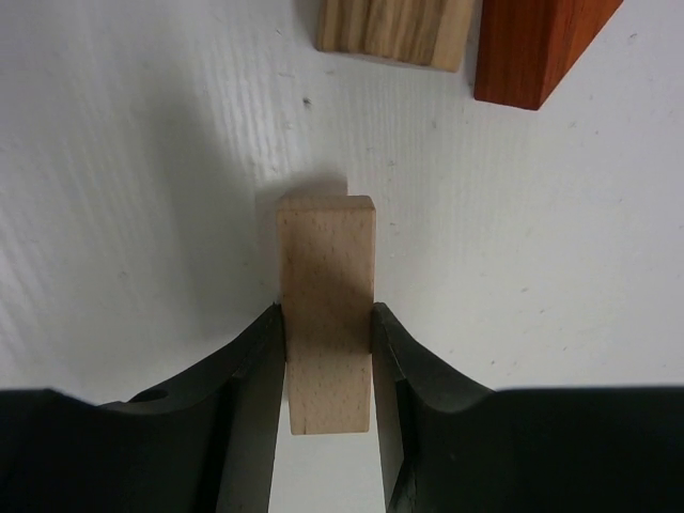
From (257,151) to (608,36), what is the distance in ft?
0.491

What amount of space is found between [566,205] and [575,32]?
0.321 feet

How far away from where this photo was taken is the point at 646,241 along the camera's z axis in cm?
25.0

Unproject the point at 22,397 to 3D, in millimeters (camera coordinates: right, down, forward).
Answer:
(-27, 11, 35)

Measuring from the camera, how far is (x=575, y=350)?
26.8 centimetres

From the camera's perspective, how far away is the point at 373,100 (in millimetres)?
133

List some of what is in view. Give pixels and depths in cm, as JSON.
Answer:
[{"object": "grained wooden bar", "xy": [395, 26], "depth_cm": 9.7}, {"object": "white table", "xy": [129, 160], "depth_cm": 11.0}, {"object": "pale tan block", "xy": [328, 258], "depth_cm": 12.7}]

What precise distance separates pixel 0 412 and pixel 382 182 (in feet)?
0.419

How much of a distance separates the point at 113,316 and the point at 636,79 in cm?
22.9

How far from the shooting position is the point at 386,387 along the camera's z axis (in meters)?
0.096

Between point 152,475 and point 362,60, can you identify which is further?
point 362,60

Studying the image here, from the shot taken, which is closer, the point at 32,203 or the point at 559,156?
the point at 32,203

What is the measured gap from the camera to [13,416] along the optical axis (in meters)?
0.033

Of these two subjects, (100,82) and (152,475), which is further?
(100,82)

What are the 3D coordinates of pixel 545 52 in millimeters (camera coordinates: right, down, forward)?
(59, -60, 121)

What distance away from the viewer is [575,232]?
21.4cm

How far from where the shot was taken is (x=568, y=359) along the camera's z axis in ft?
0.884

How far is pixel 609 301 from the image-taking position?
26.2cm
